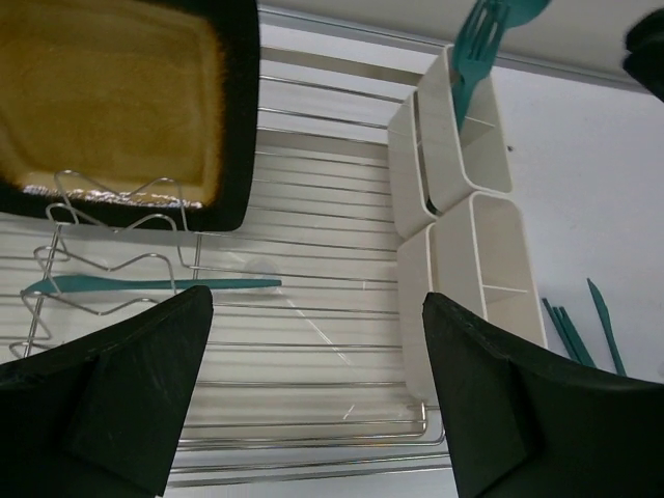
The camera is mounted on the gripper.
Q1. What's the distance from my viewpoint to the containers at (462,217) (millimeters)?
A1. About 263 millimeters from the camera.

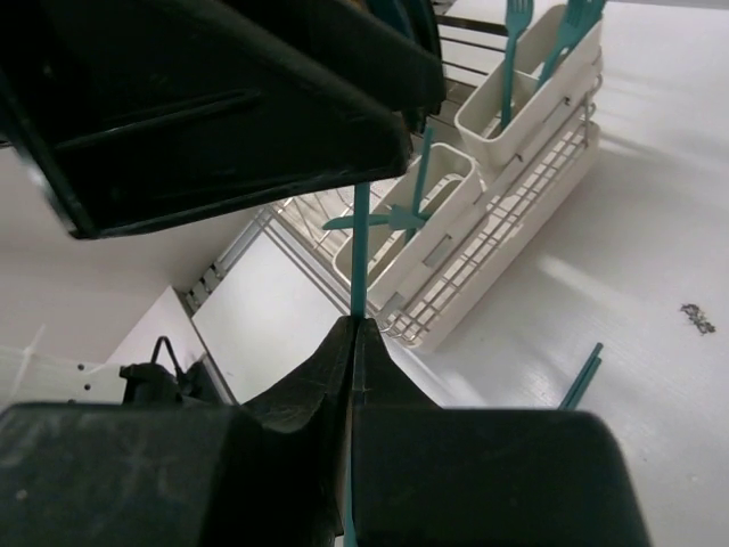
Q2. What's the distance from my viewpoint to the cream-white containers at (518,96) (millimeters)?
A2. About 352 millimeters from the camera.

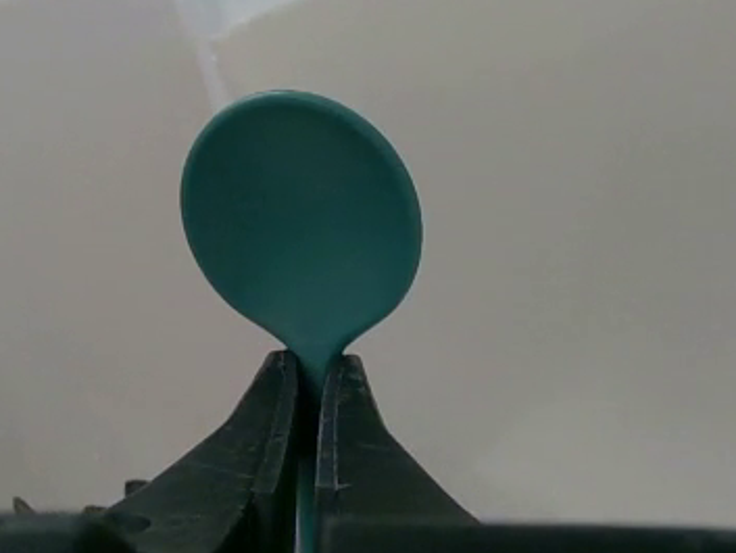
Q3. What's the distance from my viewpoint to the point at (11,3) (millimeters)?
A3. About 613 millimeters from the camera.

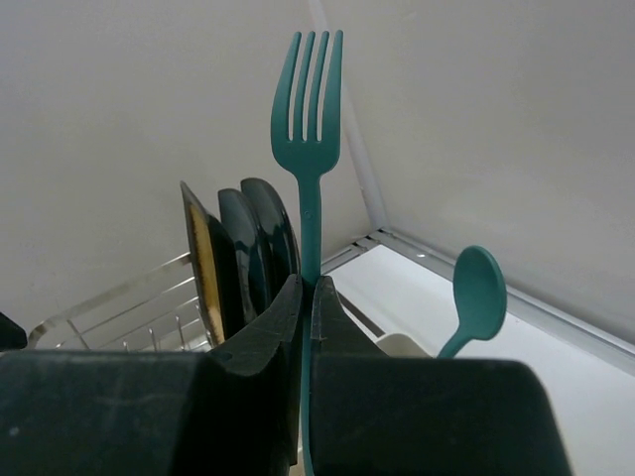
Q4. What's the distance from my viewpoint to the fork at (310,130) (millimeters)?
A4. About 125 millimeters from the camera.

